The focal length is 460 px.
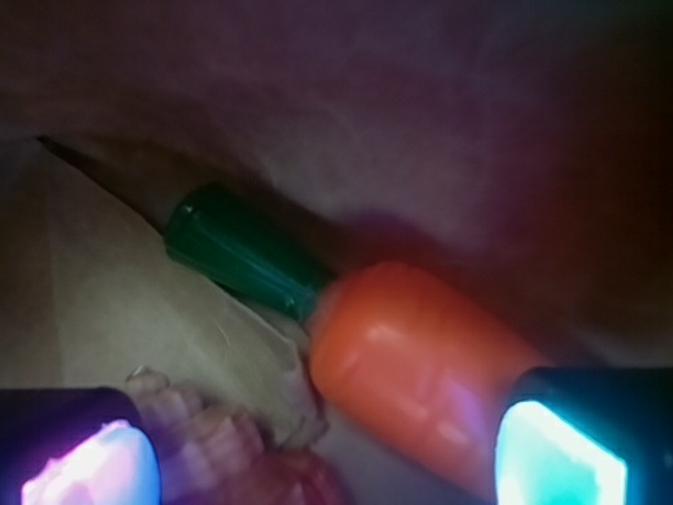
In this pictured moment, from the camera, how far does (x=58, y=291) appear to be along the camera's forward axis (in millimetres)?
95

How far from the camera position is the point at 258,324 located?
91mm

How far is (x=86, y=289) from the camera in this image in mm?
95

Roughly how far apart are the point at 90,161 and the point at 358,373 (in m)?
0.076

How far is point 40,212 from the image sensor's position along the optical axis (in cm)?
9.9

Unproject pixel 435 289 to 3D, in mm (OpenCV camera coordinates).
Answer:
(17, 6, 79)

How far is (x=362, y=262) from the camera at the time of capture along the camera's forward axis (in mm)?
86

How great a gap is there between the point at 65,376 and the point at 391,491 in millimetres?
72

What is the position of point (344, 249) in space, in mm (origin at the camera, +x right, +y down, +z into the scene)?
(2, -1, 87)

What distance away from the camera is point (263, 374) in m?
0.090

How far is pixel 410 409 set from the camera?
0.074 metres

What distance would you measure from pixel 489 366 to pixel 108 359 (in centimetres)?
7.5

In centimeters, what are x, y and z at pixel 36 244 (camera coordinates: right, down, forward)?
(-6.9, -0.2, 9.8)

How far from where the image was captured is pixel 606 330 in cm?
8.1

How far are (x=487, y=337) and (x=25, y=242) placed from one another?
0.100 metres

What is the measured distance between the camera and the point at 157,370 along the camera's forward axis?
9.1cm

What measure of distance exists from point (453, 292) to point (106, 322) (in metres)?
0.071
